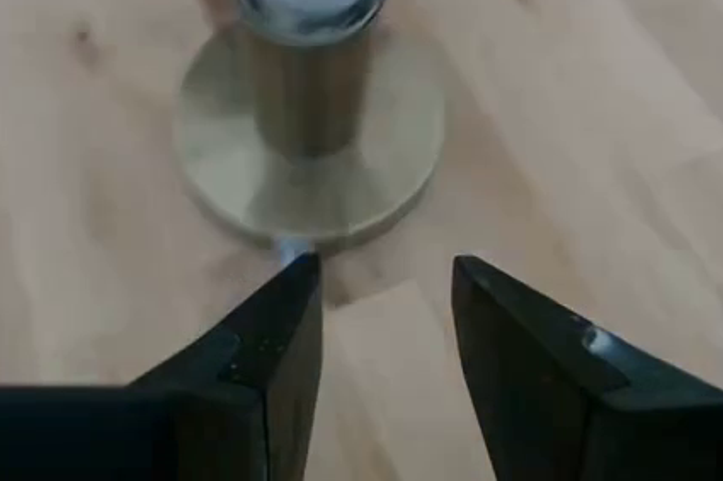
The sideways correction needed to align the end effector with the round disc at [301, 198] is 2.2 centimetres to the left.
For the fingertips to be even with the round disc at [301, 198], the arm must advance 6.7 centimetres.
